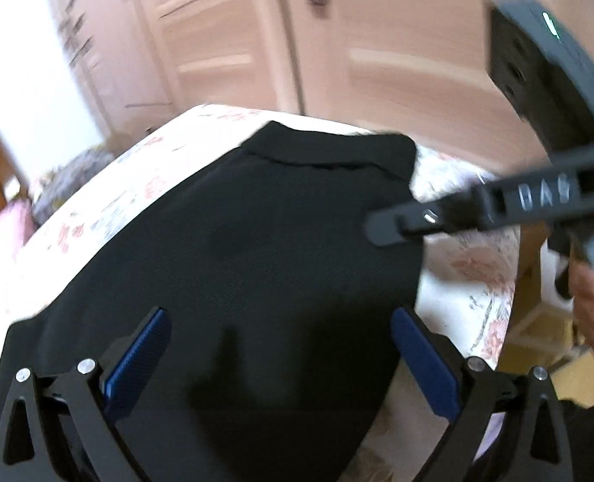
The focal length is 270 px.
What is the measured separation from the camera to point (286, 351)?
14.4 cm

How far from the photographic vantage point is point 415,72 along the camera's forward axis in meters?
0.24

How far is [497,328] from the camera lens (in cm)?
13.6

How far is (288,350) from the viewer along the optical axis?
0.14 metres

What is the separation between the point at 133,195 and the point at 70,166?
1.42 m

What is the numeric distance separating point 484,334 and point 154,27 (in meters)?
0.74

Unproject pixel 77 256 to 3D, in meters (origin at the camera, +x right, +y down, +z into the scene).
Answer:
(-0.258, 0.020, 0.237)

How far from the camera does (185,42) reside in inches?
15.38

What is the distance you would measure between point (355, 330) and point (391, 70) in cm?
29.1

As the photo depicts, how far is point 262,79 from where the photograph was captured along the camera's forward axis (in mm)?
379

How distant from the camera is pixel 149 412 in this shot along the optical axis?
116mm

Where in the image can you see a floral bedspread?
[128, 192]

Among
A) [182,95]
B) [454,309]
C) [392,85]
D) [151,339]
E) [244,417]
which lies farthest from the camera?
[182,95]

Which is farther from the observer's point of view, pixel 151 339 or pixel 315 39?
pixel 315 39

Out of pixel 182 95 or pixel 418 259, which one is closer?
pixel 418 259

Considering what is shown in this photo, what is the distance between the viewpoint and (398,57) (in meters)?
0.24

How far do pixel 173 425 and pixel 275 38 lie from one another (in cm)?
44.6

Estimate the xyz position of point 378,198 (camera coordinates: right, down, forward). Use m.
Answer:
(0.067, -0.035, 0.211)
